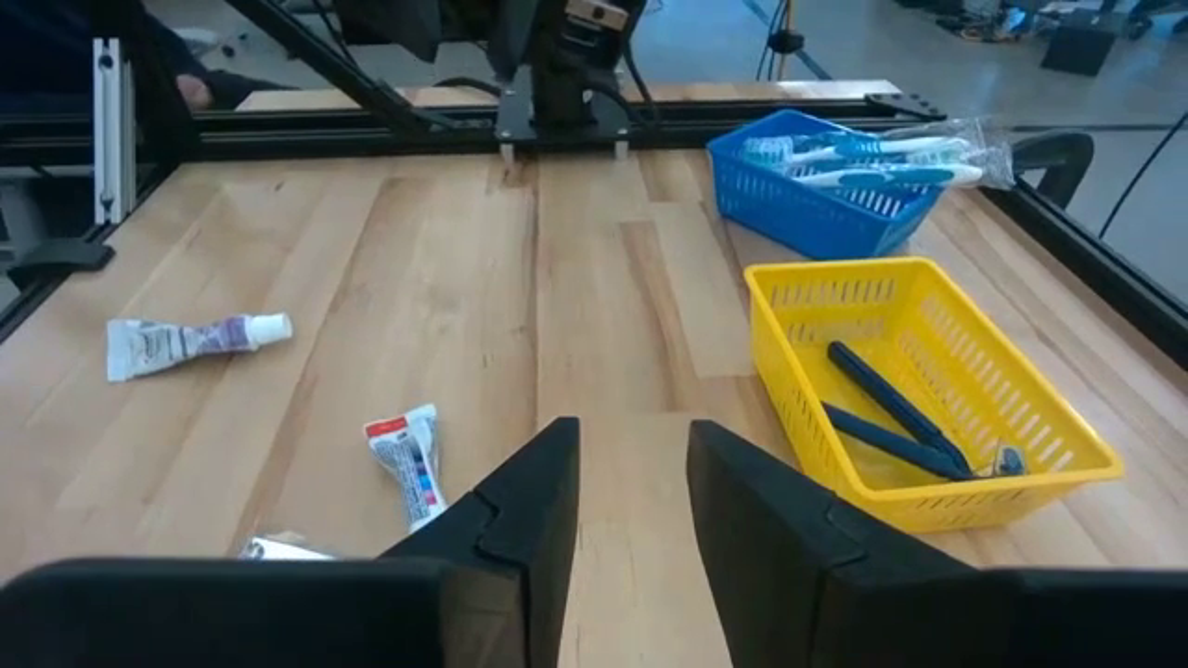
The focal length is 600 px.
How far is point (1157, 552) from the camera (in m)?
0.270
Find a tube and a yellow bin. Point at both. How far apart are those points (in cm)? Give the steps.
Tube: pixel (151, 346), depth ≈ 34.3 cm
Yellow bin: pixel (884, 305), depth ≈ 35.6 cm
Offset across the image ≈ 42.8 cm
Depth offset = 35.6 - 34.3 = 1.3 cm
Total distance = √(offset across the image² + depth offset²) = √(42.8² + 1.3²) = 42.8 cm
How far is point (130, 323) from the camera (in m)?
0.347
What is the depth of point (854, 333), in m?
0.364
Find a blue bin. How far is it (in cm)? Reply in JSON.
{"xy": [843, 223], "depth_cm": 40.7}
